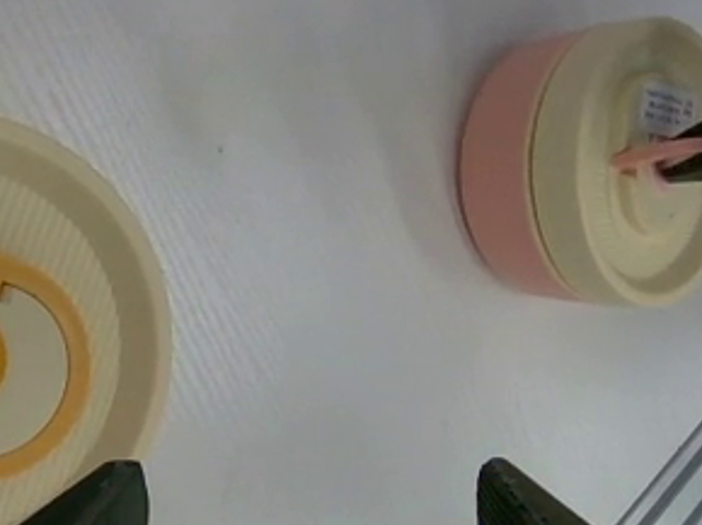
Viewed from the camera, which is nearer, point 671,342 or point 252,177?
point 252,177

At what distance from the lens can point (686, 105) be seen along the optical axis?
0.404m

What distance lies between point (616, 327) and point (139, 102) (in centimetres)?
28.5

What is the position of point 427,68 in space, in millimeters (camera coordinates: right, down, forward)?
(30, -77, 395)

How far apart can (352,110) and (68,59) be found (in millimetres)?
115

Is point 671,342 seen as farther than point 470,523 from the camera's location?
Yes

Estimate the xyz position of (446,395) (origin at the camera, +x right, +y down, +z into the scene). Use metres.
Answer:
(0.041, 0.058, 0.410)

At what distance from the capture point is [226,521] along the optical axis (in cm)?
33.7

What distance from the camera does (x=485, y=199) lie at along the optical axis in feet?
1.273

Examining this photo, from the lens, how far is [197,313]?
1.073ft

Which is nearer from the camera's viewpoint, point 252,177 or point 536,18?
point 252,177

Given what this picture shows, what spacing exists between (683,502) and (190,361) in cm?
34.3

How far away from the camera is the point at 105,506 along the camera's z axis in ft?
0.390

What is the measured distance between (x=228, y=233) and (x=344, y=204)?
55 mm

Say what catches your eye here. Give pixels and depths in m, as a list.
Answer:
- orange handle (78, 366): 0.234 m

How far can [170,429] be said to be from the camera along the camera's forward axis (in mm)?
321

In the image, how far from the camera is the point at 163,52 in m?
0.316

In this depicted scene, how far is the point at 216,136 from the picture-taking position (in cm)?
33.1
